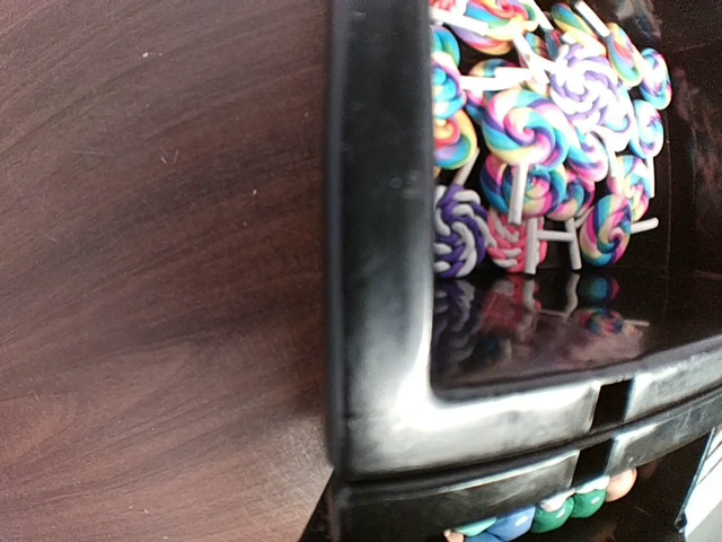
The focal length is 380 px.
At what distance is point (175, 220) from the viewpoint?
0.148m

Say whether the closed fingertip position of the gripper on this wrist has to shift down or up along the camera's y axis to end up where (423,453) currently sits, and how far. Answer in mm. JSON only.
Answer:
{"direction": "up", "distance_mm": 30}

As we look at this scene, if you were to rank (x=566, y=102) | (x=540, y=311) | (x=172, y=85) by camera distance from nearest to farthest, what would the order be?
(x=540, y=311) → (x=566, y=102) → (x=172, y=85)

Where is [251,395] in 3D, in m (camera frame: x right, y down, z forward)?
(-0.054, 0.051, 0.161)

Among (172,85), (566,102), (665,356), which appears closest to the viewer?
(665,356)

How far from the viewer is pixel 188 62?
0.460ft

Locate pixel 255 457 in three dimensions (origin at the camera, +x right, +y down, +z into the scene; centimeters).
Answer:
(-5.5, 8.4, 16.4)

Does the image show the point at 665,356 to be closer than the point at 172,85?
Yes

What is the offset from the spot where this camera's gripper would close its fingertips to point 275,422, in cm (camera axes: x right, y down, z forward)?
(-4.5, 1.2, 7.1)

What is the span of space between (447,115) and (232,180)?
0.097 m

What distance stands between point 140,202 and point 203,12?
0.315 ft

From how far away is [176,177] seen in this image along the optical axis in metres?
0.146

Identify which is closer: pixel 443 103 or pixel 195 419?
pixel 443 103

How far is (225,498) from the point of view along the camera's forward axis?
0.535 feet

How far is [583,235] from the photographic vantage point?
11.3 cm

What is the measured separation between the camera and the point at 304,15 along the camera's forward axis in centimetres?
14.8

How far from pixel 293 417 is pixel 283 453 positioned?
0.021 meters

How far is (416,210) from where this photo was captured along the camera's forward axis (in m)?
0.042

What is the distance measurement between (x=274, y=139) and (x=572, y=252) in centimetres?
12.6

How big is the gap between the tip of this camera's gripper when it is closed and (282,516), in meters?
0.114

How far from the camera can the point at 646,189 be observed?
0.112m

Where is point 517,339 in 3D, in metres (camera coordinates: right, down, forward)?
(0.025, 0.010, 0.061)

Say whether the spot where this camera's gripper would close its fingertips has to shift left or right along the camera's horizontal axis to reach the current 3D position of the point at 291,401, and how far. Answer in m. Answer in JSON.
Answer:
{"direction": "left", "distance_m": 0.037}

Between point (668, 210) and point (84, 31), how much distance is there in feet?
0.942

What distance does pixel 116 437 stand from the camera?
0.492 feet

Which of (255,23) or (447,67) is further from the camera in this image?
(255,23)

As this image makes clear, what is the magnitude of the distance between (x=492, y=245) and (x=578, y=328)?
0.046 metres
